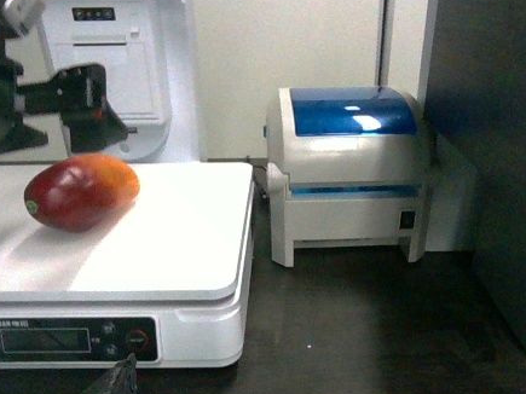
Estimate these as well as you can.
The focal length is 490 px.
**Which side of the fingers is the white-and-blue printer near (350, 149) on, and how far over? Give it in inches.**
Right: 2.0 inches.

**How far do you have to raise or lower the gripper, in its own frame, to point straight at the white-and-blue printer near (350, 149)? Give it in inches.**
Down: 3.0 inches.

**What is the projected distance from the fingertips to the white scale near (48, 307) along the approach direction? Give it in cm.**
About 21.5 centimeters.

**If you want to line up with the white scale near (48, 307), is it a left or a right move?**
Left.

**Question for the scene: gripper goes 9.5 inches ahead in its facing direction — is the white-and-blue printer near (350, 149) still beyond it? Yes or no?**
Yes.

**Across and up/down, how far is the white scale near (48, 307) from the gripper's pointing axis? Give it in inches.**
Left: 7.3 inches, then down: 5.5 inches.

